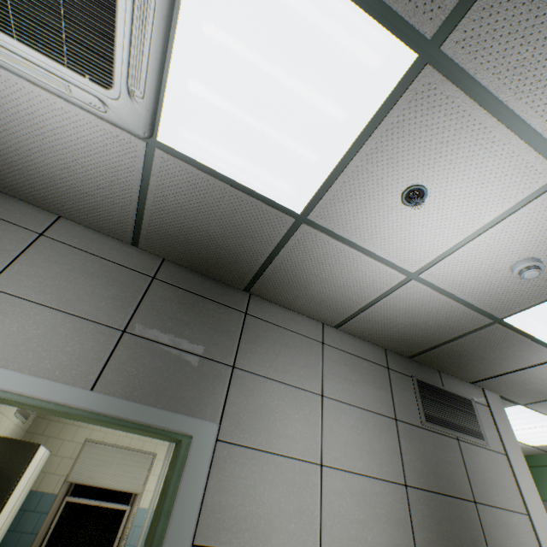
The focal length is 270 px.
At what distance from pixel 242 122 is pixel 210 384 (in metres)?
1.68

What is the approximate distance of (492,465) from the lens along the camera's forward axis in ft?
9.09

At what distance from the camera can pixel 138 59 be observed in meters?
1.23

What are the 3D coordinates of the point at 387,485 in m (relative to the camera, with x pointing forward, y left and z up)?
(2.13, -0.89, -1.66)

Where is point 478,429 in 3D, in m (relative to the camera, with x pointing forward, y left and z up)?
(2.96, -2.21, -1.69)

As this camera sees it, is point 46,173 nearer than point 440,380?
Yes

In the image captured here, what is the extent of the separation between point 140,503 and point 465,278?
256 inches

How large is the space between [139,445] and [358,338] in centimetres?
526

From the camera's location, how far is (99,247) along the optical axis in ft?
6.98

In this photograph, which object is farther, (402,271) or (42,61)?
(402,271)

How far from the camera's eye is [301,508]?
1.78m

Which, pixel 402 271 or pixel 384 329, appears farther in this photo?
pixel 384 329

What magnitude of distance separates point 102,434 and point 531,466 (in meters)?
8.24

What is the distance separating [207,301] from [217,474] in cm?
120

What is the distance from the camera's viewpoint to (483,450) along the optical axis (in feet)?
9.26

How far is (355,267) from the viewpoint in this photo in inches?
83.0

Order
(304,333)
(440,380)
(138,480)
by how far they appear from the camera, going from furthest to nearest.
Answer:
(138,480) → (440,380) → (304,333)

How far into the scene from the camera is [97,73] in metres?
1.29

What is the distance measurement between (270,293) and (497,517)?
284 centimetres

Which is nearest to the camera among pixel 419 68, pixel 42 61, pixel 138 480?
pixel 419 68

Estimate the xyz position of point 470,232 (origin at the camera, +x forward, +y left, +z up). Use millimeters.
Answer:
(1749, -1260, 260)

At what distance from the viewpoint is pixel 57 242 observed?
200 cm

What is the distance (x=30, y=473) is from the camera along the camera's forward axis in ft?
12.7
